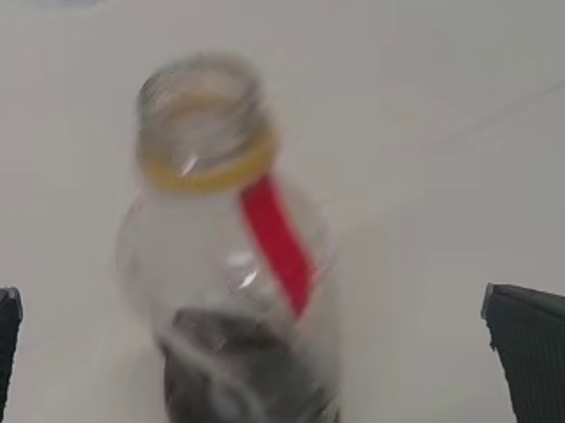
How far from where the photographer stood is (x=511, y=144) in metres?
0.37

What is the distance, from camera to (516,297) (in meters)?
0.10

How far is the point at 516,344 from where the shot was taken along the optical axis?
3.87 inches

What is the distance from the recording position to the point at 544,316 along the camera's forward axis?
91 mm

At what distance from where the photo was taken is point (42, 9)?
0.49 meters

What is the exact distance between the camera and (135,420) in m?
0.26

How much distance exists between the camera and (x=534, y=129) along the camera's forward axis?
379 millimetres

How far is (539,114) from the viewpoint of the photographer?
0.39 m
